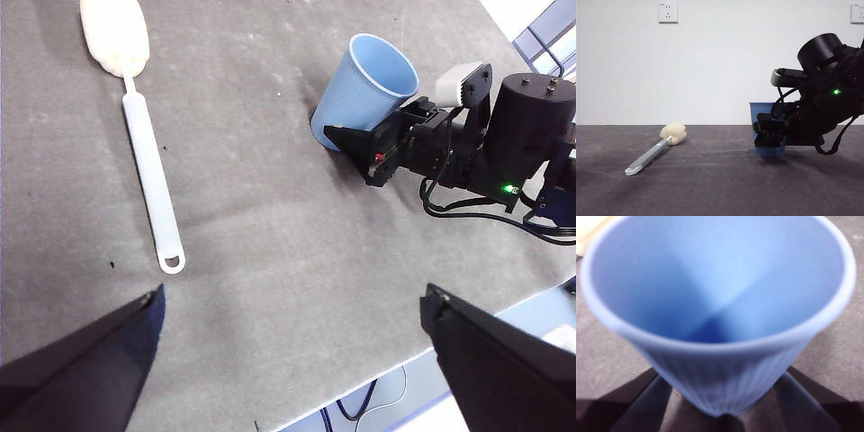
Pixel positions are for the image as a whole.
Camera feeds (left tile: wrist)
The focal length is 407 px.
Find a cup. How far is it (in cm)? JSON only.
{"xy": [369, 82], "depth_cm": 35.8}
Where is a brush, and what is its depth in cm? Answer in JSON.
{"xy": [148, 170], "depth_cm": 33.3}
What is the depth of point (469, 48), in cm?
77.7
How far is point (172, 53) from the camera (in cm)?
43.1
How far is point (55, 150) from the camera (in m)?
0.32
